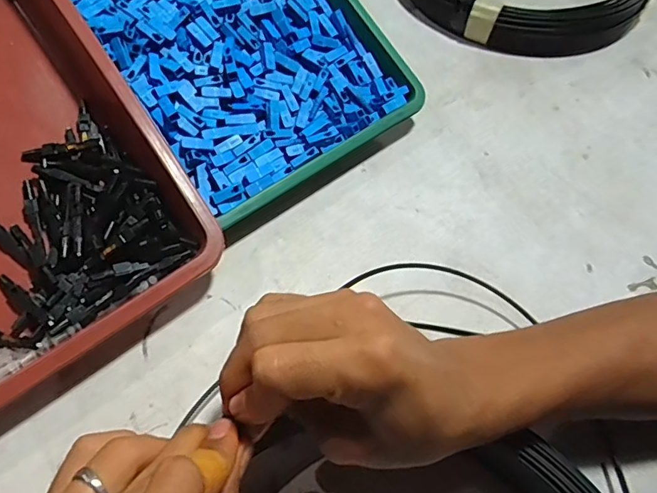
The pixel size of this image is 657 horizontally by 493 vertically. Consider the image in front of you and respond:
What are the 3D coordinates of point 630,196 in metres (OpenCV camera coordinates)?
(0.238, -0.042, 0.424)

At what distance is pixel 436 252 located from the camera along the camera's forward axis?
392 mm

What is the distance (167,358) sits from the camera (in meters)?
0.332

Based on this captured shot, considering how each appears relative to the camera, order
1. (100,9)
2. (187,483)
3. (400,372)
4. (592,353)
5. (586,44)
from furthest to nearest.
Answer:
1. (586,44)
2. (100,9)
3. (592,353)
4. (400,372)
5. (187,483)

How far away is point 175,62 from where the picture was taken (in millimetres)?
384

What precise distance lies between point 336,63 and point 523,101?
0.183m

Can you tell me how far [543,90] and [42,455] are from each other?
19.99 inches

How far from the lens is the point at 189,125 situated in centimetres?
37.5

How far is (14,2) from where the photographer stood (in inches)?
14.67

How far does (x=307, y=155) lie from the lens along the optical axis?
41.0 cm

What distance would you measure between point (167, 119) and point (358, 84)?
0.177 metres

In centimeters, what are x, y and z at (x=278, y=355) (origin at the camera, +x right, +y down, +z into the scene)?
(-2.1, 4.2, 20.2)

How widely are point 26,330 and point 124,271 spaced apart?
0.073m

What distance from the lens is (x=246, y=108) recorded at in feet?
1.329

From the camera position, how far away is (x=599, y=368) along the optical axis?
266mm

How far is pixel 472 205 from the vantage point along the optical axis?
41.8 centimetres

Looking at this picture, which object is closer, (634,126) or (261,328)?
(261,328)

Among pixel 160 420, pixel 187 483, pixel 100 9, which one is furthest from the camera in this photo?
pixel 100 9

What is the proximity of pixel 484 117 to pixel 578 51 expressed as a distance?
154 mm

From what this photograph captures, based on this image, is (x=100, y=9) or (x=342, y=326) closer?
(x=342, y=326)

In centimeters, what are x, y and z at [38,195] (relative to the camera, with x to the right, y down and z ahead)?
(-21.0, -3.7, 33.9)

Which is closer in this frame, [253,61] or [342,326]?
[342,326]

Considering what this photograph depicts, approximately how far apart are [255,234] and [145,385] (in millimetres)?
134
